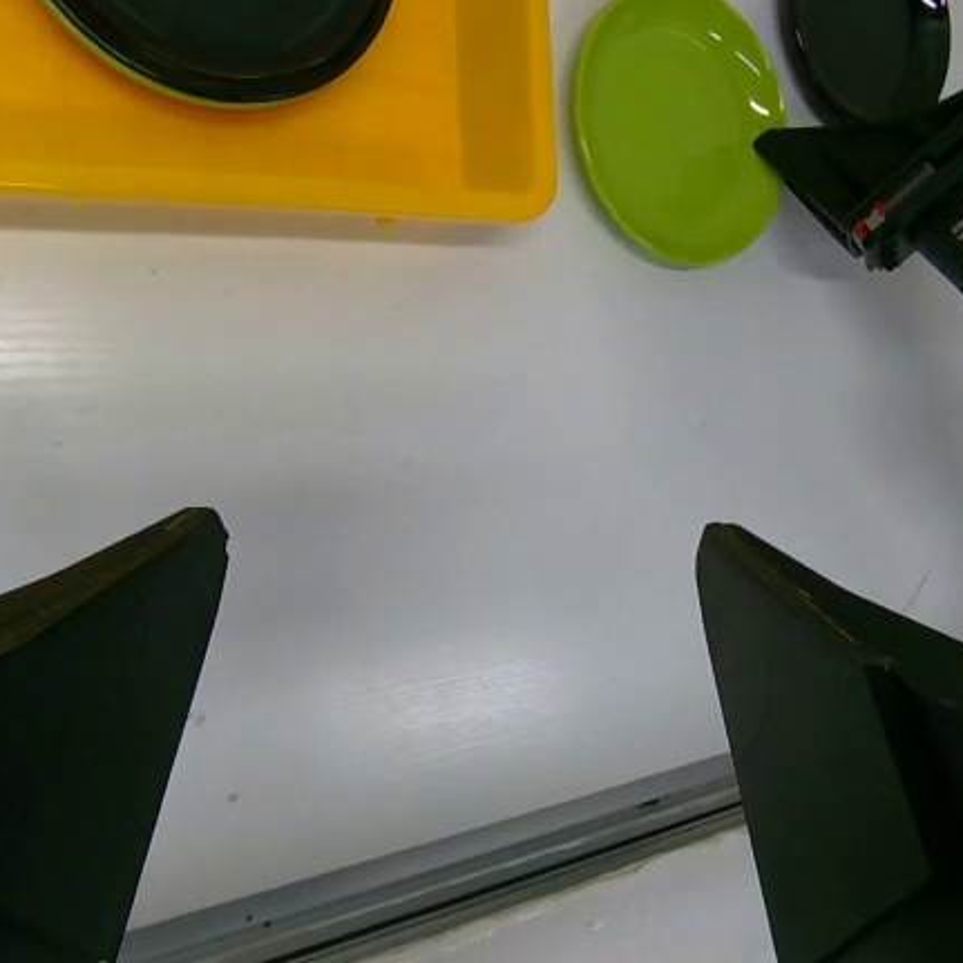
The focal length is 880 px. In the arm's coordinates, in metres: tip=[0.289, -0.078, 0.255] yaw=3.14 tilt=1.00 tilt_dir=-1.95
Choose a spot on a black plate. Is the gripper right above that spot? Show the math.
Black plate: pixel (304, 18)
Going straight down, the gripper lands at: (183, 482)
Error right in the image ≈ 0.040 m
Error up in the image ≈ 0.190 m
Image right, in the arm's axes = (cos(yaw), sin(yaw)) = (cos(3.14), sin(3.14)) = (-1.000, 0.002)
Image up, in the arm's axes = (-sin(yaw), cos(yaw)) = (-0.002, -1.000)
Move = error right · image right + error up · image up = 0.040 · (-1.000, 0.002) + 0.190 · (-0.002, -1.000) = (-0.040, -0.190) m
New position = tip + move = (0.289, -0.078) + (-0.040, -0.190) = (0.249, -0.268) m
Distance to move = √((-0.040)² + (-0.190)²) = 0.194 m
Lined up (within 0.02 m)? 0.194 ≥ 0.02, so no
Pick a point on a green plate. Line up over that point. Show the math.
Green plate: pixel (678, 86)
Going straight down, the gripper lands at: (183, 482)
Error right in the image ≈ 0.255 m
Error up in the image ≈ 0.214 m
Image right, in the arm's axes = (cos(yaw), sin(yaw)) = (cos(3.14), sin(3.14)) = (-1.000, 0.002)
Image up, in the arm's axes = (-sin(yaw), cos(yaw)) = (-0.002, -1.000)
Move = error right · image right + error up · image up = 0.255 · (-1.000, 0.002) + 0.214 · (-0.002, -1.000) = (-0.255, -0.213) m
New position = tip + move = (0.289, -0.078) + (-0.255, -0.213) = (0.034, -0.291) m
Distance to move = √((-0.255)² + (-0.213)²) = 0.332 m
Lined up to begin with (within 0.02 m)? 0.332 ≥ 0.02, so no
